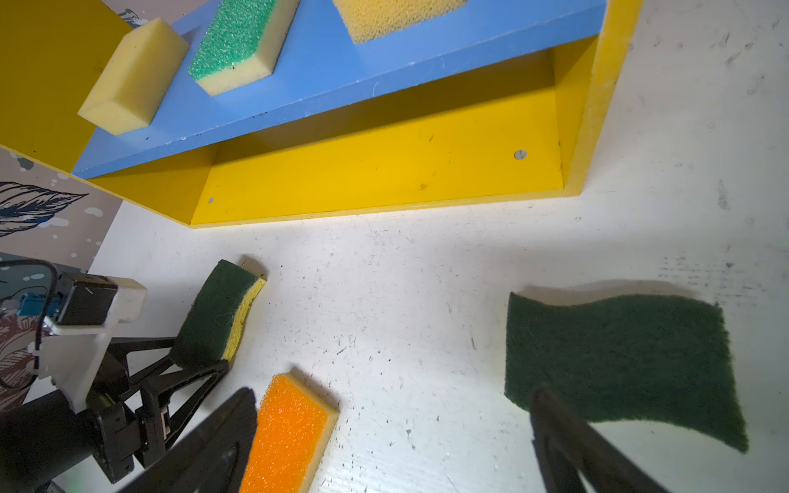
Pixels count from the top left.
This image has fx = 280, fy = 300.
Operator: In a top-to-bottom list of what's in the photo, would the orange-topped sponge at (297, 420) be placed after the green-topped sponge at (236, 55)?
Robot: Yes.
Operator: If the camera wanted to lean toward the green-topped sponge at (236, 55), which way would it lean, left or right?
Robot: Left.
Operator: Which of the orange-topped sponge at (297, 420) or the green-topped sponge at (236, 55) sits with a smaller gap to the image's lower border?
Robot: The orange-topped sponge.
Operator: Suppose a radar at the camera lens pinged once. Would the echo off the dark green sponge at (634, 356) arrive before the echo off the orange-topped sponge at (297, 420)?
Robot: Yes.
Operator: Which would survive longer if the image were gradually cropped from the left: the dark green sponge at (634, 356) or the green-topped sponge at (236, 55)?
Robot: The dark green sponge.
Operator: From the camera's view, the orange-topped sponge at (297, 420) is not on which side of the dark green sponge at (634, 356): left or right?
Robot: Right.
